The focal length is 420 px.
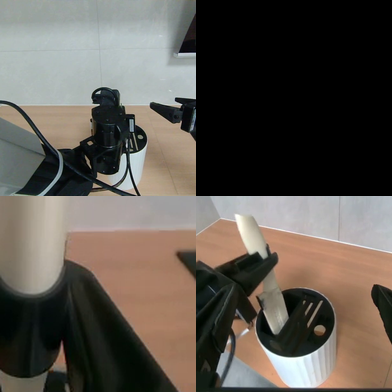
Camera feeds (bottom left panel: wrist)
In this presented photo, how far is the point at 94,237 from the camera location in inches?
29.32

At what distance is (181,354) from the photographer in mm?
581

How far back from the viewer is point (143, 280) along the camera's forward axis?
2.248 ft

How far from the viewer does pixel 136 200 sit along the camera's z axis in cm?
77.6

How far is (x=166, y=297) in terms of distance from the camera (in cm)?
67.0

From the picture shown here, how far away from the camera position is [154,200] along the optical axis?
0.79 m
